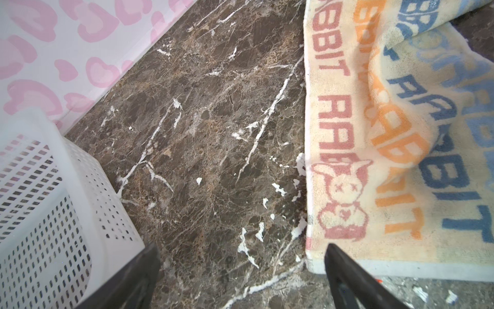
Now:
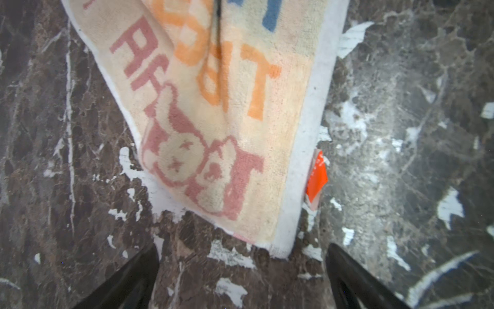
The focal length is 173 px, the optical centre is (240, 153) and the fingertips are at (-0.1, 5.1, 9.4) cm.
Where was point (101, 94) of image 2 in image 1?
[301, 115]
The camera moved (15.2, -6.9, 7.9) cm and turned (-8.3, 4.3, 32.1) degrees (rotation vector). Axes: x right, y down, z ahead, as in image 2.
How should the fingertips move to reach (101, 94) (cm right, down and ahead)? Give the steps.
Match in image 1: (301, 115)
Lens distortion: small
With the camera's turn undone = (301, 115) rotated by (8.3, -4.3, -32.1) degrees = (253, 65)
Parallax in x = 253 − 101 = 152 px
Pixels from centre = 253 − 240 = 13 px
Depth = (focal length × move right − pixels from centre × move ahead) / parallax = (173 × 15.2 − 13 × 7.9) / 152 = (2629.6 − 102.7) / 152 = 2526.9 / 152 = 16.6 cm
Right of the camera ≈ -13.3 cm
Down from the camera ≈ -5.3 cm
From the fingertips = (right, down, depth) − fingertips = (-13.3, -5.3, 16.6) − (-0.1, 5.1, 9.4) = (-13.2, -10.4, 7.2) cm
Would closing now pinch that exact spot? no
